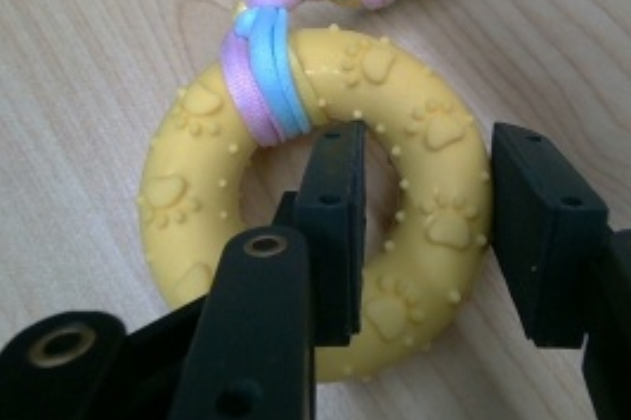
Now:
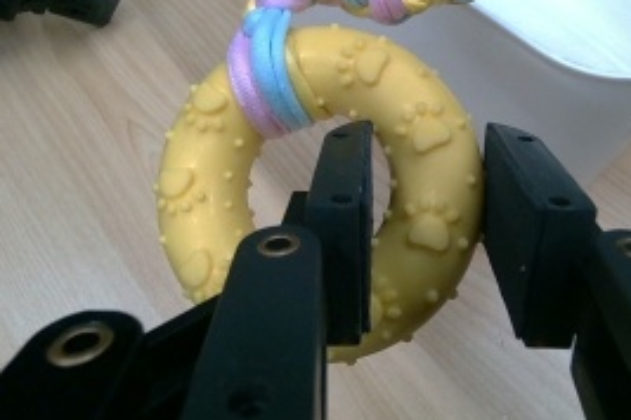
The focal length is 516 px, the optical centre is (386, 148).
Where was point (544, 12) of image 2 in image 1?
out of view
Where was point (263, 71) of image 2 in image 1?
moved
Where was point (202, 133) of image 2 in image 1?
moved
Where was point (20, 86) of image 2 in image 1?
out of view
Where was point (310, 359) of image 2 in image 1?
on the gripper
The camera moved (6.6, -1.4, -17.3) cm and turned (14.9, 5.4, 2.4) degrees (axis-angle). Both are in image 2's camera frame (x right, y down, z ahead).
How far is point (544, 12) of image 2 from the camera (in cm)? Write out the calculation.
Match in image 1: out of view, so can't triangulate
Depth ≈ 36.7 cm
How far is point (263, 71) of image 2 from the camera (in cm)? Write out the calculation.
Match in image 1: it moved, so can't triangulate
Depth ≈ 9.5 cm
